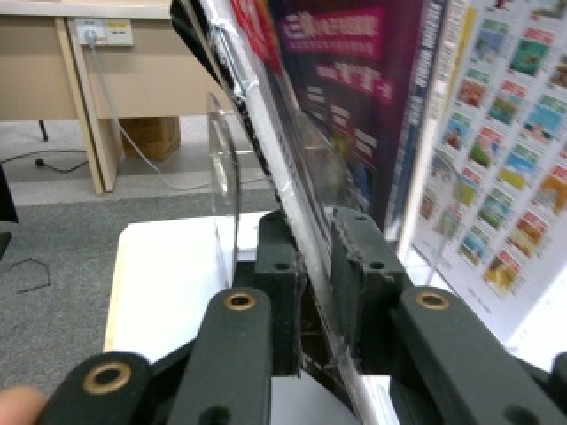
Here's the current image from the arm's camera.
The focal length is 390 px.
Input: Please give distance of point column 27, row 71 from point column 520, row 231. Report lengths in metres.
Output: 1.53 m
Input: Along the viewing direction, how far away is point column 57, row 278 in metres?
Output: 1.20 m
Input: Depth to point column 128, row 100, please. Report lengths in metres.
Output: 1.43 m
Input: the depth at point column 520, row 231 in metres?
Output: 0.28 m
